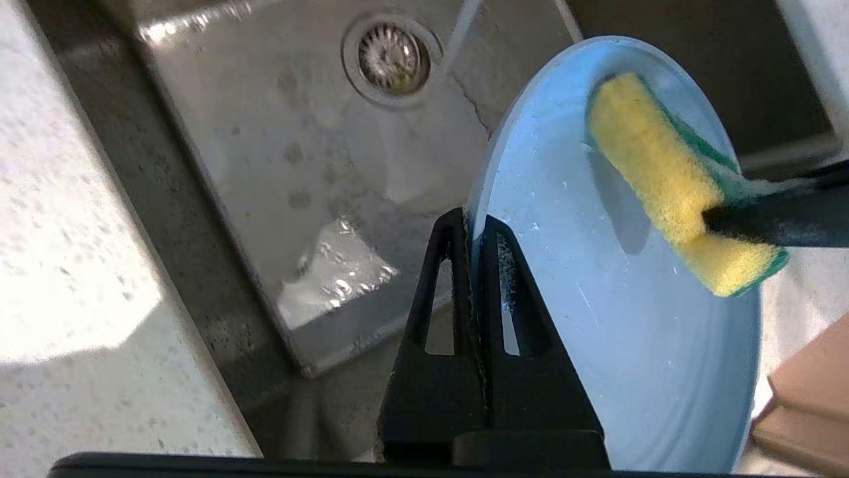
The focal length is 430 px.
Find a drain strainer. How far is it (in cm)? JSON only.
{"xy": [390, 47], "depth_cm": 47.5}
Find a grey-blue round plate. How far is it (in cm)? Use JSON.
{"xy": [661, 340], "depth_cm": 20.3}
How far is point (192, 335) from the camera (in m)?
0.205
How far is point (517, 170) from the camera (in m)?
0.157
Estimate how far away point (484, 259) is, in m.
0.117
